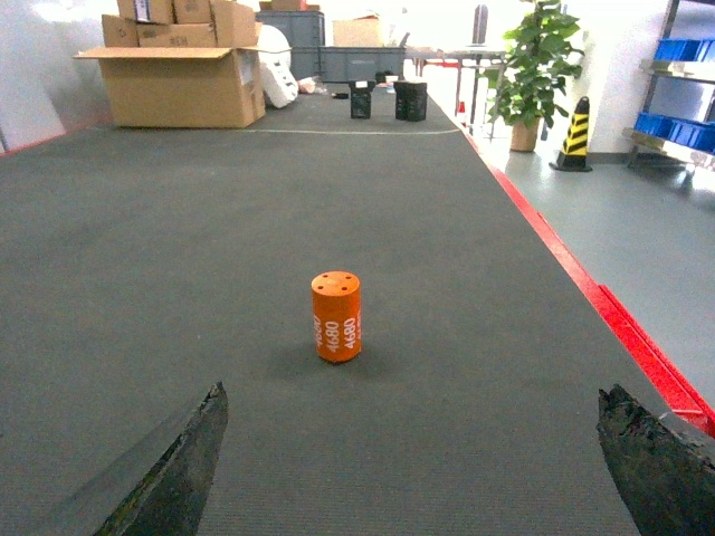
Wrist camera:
What's the camera's distance to the orange cap located at (336, 316)?
a: 0.108 metres b: 0.168 metres c: 0.260 metres d: 0.403 metres
d
Give me the direct distance from the red border strip located at (626, 324) to the orange cap located at (336, 316).
a: 0.074 metres b: 0.154 metres c: 0.318 metres d: 0.036 metres
c
I want to know how far the point at (315, 423) is from the camera.
a: 0.364 metres b: 0.634 metres
a
Can you estimate how far the point at (225, 152) is from the point at (454, 182)?
a: 2.970 metres b: 1.367 metres c: 6.452 metres d: 0.629 metres
d
Quick one: the red border strip located at (626, 324) or the point at (352, 176), which is farther out from the camera?
a: the red border strip located at (626, 324) b: the point at (352, 176)
b
